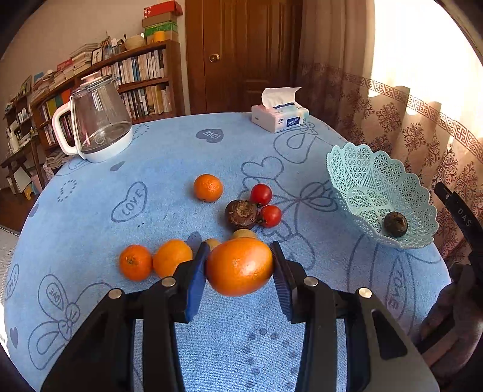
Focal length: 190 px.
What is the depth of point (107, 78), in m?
0.260
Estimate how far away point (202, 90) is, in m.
1.195
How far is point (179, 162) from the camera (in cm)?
32.1
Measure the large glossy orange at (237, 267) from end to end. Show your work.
Real span ≈ 3.9 cm
Endpoints: (208, 281), (271, 251)
Apparent span = √((271 - 208)² + (281 - 251)²) = 70 px
